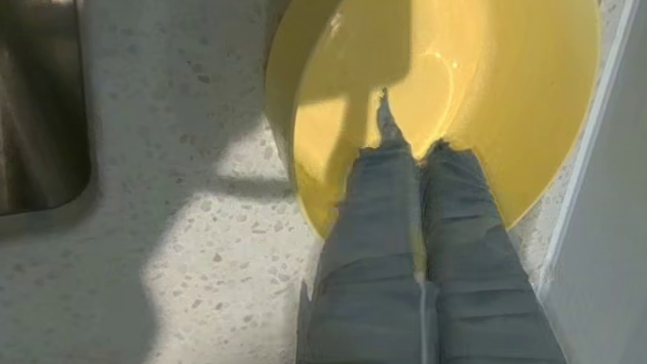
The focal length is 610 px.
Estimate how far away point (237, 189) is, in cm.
22.8
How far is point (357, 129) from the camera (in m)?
0.237
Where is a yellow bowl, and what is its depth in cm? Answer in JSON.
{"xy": [447, 14], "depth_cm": 22.8}
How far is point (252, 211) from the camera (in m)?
0.236
